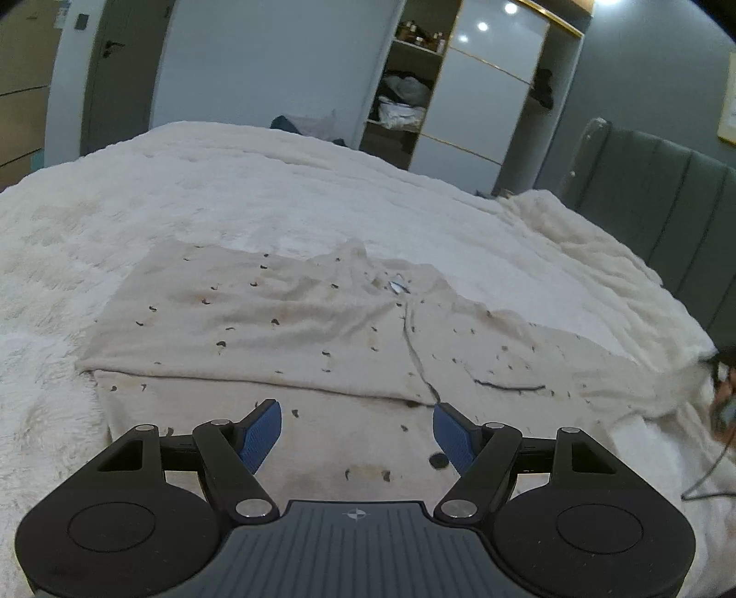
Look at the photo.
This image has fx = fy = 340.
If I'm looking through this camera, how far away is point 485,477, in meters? That's 0.07 m.
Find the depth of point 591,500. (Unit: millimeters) That's 52 mm.
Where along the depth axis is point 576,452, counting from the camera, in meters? I'd estimate 0.08 m.
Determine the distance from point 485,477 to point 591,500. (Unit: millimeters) ~26 mm
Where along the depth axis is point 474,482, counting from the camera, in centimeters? That's 7 cm.
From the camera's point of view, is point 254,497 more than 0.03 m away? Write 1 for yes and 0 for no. 1
